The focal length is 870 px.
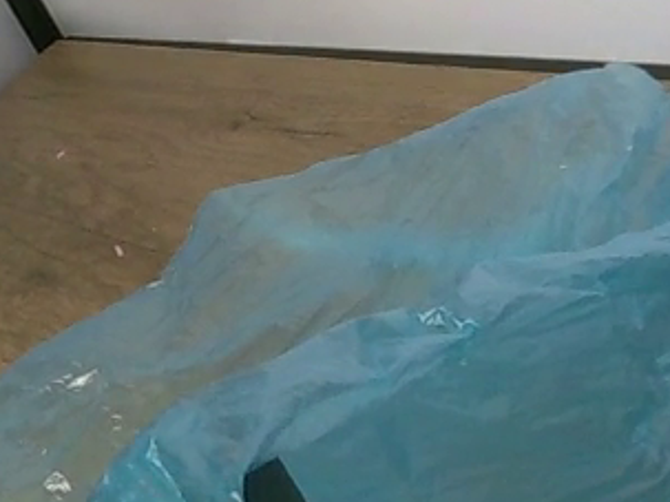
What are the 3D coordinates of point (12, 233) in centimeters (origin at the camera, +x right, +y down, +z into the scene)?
(-26.1, -1.4, 67.1)

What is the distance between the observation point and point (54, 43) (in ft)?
3.112

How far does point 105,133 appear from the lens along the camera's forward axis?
29.22 inches

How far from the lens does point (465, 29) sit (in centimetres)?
65.1

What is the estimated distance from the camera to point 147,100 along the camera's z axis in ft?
2.500

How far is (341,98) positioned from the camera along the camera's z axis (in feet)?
2.148

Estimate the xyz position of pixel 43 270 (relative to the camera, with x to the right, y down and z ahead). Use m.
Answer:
(-0.216, 0.015, 0.619)

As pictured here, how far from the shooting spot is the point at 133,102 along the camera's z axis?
76.7 centimetres

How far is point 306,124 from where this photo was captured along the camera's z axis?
64.5cm

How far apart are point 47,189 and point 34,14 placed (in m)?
0.370

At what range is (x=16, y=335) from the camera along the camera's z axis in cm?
57.5

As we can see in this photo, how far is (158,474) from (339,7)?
2.177ft

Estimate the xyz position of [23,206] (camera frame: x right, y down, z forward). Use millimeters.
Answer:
(-263, -37, 699)

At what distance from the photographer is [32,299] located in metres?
0.598
